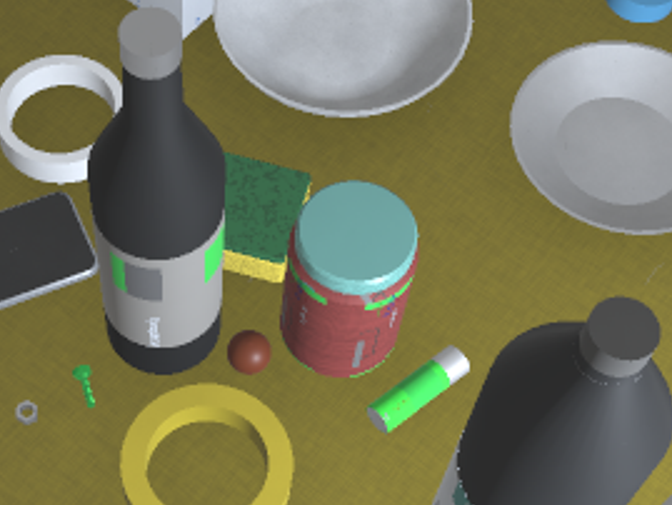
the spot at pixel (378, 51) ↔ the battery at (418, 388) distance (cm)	27.9
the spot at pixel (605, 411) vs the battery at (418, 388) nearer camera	spot at pixel (605, 411)
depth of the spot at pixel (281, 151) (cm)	101.3
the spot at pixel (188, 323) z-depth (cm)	86.5
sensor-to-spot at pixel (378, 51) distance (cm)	105.9
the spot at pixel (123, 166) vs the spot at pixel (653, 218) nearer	spot at pixel (123, 166)
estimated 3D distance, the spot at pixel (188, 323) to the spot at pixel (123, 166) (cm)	15.5
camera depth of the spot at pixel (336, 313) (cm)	84.7
